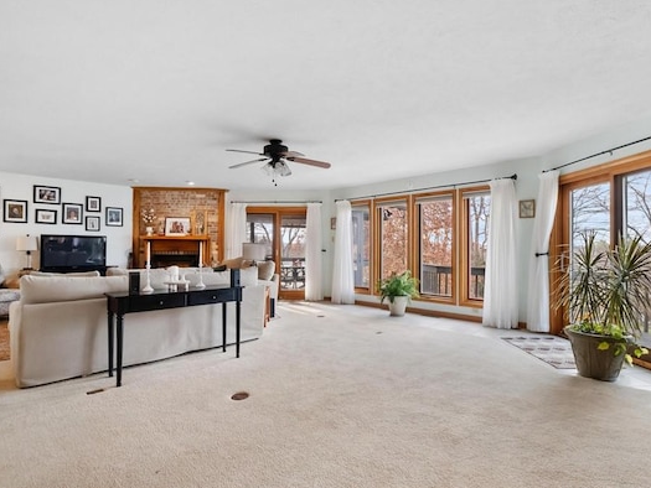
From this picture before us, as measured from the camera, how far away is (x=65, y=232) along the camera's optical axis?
7.30m

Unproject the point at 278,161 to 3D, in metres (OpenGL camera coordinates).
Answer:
(-0.54, 0.95, -4.27)

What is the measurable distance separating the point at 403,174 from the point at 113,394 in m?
5.37

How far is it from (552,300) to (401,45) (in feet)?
14.2

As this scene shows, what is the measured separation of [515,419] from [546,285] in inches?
123

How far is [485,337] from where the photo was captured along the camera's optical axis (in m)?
4.91

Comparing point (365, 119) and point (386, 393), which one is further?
point (365, 119)

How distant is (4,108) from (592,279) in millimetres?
5668

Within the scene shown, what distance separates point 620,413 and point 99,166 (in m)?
7.12

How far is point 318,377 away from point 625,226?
372cm

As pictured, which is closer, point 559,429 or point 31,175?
point 559,429

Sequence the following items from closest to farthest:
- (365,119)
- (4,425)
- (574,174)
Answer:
(4,425) < (365,119) < (574,174)

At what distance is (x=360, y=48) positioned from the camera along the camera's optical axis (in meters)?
2.37

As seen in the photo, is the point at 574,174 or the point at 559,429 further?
the point at 574,174

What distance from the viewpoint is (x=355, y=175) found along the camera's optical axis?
6.64m

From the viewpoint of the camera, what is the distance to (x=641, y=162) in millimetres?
3766

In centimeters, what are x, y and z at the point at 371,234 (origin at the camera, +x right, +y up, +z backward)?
(95, 19, -769)

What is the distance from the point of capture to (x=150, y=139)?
4.43 m

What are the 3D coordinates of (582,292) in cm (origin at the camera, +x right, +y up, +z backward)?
(243, -46, -353)

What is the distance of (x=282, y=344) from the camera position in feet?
14.5

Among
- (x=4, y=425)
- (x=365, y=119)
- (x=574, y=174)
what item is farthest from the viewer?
(x=574, y=174)

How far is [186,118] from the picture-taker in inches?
145

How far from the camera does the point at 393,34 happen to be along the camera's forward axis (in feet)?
7.19
